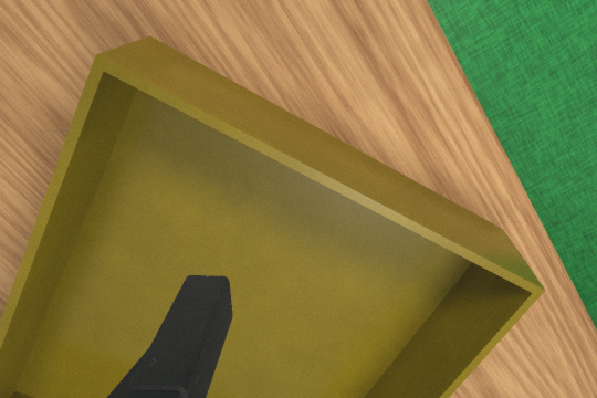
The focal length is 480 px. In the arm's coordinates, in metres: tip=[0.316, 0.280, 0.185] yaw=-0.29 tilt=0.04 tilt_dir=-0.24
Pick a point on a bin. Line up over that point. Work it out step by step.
Bin: pixel (257, 228)
Spot straight below the gripper: (373, 121)
Error right in the image ≈ -0.058 m
Error up in the image ≈ -0.056 m
Image right, in the arm's axes = (cos(yaw), sin(yaw)) = (cos(-0.29), sin(-0.29)) = (0.958, -0.286)
Image up, in the arm's axes = (-sin(yaw), cos(yaw)) = (0.286, 0.958)
Move = error right × image right + error up × image up = -0.058 × (0.958, -0.286) + (-0.056) × (0.286, 0.958) = (-0.072, -0.037) m
Goal = tip + move = (0.316, 0.280) + (-0.072, -0.037) = (0.244, 0.243) m
Length of the move = √((-0.072)² + (-0.037)²) = 0.081 m
Already lined up (within 0.02 m)? 0.081 ≥ 0.02, so no
